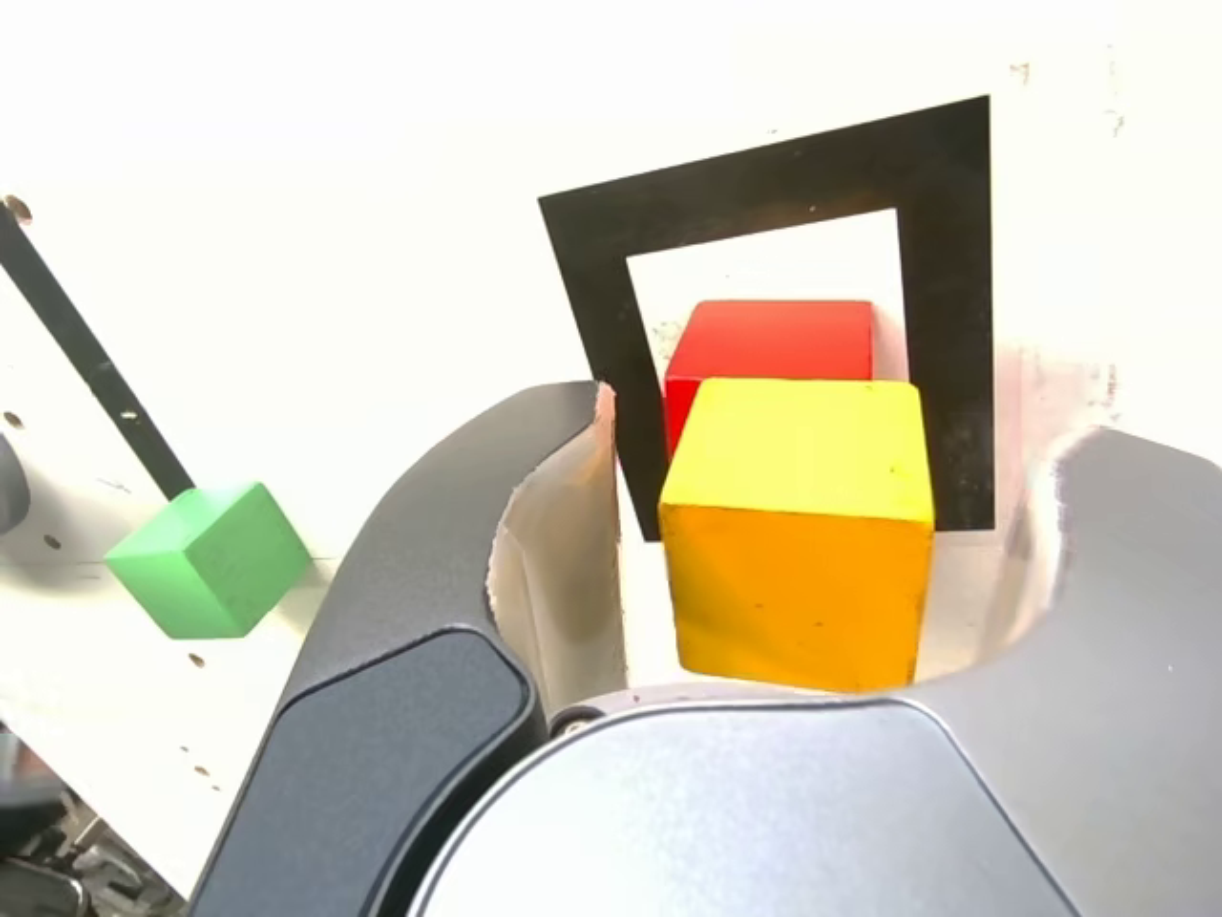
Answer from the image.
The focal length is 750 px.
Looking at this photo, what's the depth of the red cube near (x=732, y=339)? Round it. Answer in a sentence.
The distance from the camera to the red cube near (x=732, y=339) is 16 centimetres.
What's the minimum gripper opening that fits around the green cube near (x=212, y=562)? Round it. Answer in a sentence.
To fit around the green cube near (x=212, y=562), the fingers should spread 6 centimetres.
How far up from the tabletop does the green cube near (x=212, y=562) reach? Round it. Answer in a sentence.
The green cube near (x=212, y=562) stands 4 centimetres high.
